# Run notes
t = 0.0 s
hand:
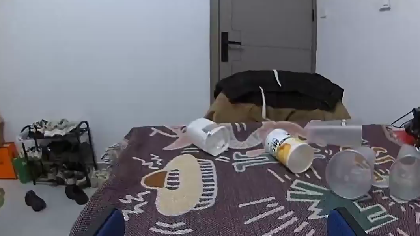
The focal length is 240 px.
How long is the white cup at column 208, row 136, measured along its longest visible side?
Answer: Probably 111 millimetres.
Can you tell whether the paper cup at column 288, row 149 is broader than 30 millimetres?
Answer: Yes
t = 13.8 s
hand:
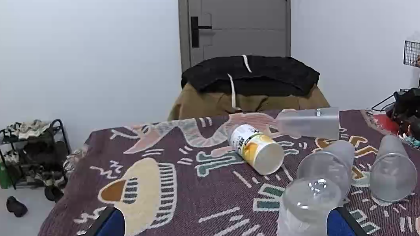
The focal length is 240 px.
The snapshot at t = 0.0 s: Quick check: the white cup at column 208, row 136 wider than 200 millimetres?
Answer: No
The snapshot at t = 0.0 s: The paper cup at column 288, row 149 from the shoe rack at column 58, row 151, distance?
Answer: Somewhere around 1881 millimetres.
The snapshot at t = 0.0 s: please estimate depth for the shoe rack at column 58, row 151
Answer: Its depth is about 1633 millimetres.
